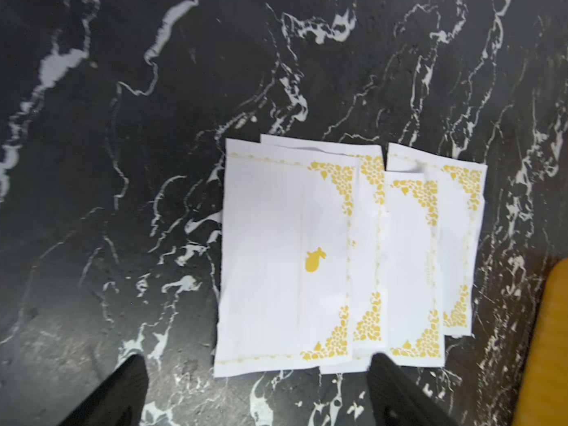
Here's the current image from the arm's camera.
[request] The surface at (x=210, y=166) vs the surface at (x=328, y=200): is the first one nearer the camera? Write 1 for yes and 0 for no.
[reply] 1
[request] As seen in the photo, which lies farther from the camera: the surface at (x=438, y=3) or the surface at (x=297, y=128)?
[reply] The surface at (x=438, y=3).
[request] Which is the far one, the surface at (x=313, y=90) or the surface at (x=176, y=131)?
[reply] The surface at (x=313, y=90).
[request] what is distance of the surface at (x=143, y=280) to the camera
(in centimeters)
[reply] 15.7 cm.
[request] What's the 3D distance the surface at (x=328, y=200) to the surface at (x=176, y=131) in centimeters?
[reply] 11.1 cm.
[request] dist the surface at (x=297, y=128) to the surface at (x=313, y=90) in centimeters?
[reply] 3.0 cm.
